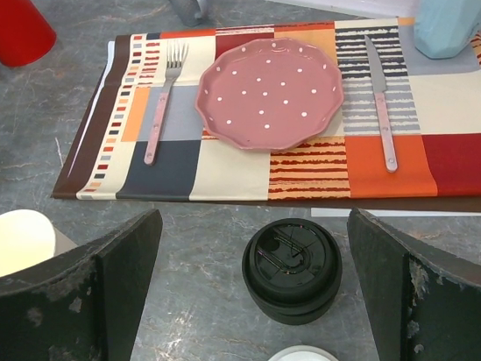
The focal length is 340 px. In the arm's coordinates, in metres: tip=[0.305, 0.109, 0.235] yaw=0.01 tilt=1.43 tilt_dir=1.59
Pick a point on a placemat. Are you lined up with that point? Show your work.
Placemat: pixel (459, 145)
Spot straight below the gripper: (278, 296)
Gap right in the image ≈ 0.216 m
Gap up in the image ≈ 0.174 m
Image right, in the arm's axes = (cos(yaw), sin(yaw)) = (cos(0.01), sin(0.01)) = (1.000, 0.010)
Image up, in the arm's axes = (-sin(yaw), cos(yaw)) = (-0.010, 1.000)
Move = gap right × image right + gap up × image up = 0.216 × (1.000, 0.010) + 0.174 × (-0.010, 1.000) = (0.214, 0.176) m
Target = tip + move = (0.305, 0.109) + (0.214, 0.176) = (0.519, 0.285) m
Length of the move = √(0.214² + 0.176²) = 0.277 m
Lined up (within 0.02 m)? 0.277 ≥ 0.02, so no
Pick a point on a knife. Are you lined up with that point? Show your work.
Knife: pixel (376, 67)
Spot straight below the gripper: (278, 296)
Gap right in the image ≈ 0.146 m
Gap up in the image ≈ 0.310 m
Image right, in the arm's axes = (cos(yaw), sin(yaw)) = (cos(0.01), sin(0.01)) = (1.000, 0.010)
Image up, in the arm's axes = (-sin(yaw), cos(yaw)) = (-0.010, 1.000)
Move = gap right × image right + gap up × image up = 0.146 × (1.000, 0.010) + 0.310 × (-0.010, 1.000) = (0.143, 0.311) m
Target = tip + move = (0.305, 0.109) + (0.143, 0.311) = (0.448, 0.420) m
Length of the move = √(0.143² + 0.311²) = 0.342 m
Lined up (within 0.02 m)? 0.342 ≥ 0.02, so no
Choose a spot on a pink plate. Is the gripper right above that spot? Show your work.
Pink plate: pixel (271, 94)
Spot straight below the gripper: (278, 296)
Gap right in the image ≈ -0.001 m
Gap up in the image ≈ 0.274 m
Image right, in the arm's axes = (cos(yaw), sin(yaw)) = (cos(0.01), sin(0.01)) = (1.000, 0.010)
Image up, in the arm's axes = (-sin(yaw), cos(yaw)) = (-0.010, 1.000)
Move = gap right × image right + gap up × image up = -0.001 × (1.000, 0.010) + 0.274 × (-0.010, 1.000) = (-0.004, 0.274) m
Target = tip + move = (0.305, 0.109) + (-0.004, 0.274) = (0.301, 0.383) m
Length of the move = √((-0.004)² + 0.274²) = 0.274 m
Lined up (within 0.02 m)? 0.274 ≥ 0.02, so no
